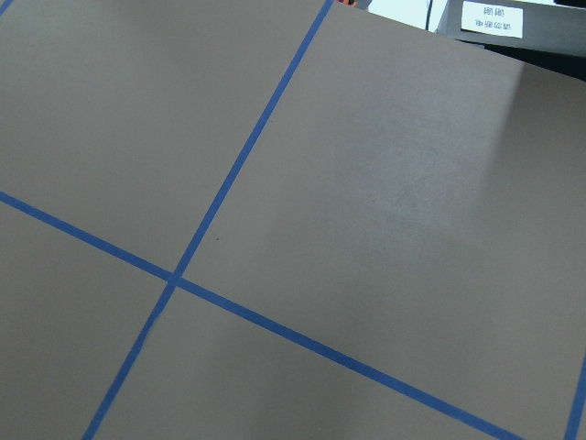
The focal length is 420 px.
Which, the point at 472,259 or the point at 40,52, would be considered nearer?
the point at 472,259

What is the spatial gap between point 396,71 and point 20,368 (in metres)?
0.52

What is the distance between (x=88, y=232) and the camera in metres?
0.46

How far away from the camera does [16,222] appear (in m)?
0.47

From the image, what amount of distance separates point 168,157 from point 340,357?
288 mm

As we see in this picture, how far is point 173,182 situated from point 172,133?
0.06 m

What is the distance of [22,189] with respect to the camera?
480mm

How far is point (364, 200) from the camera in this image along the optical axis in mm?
458

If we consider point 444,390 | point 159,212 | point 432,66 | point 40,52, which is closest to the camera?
point 444,390

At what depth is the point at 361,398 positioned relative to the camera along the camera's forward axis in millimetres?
397

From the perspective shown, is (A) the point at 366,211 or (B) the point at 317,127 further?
(B) the point at 317,127

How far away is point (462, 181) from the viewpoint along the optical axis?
0.46 meters

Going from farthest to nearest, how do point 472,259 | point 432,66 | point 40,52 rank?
point 40,52
point 432,66
point 472,259

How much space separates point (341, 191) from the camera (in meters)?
0.46

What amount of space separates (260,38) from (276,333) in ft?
1.18

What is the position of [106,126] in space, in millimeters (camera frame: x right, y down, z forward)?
(-222, -108, 501)

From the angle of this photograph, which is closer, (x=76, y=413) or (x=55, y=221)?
(x=76, y=413)

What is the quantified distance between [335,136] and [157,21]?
0.925 ft

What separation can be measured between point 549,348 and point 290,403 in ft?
0.83

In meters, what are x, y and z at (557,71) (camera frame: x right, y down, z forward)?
(0.350, -0.196, 0.561)

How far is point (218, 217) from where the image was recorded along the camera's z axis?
459mm

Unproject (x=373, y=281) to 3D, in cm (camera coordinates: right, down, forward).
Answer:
(8.0, 6.4, 43.0)

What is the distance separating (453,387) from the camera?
396 millimetres
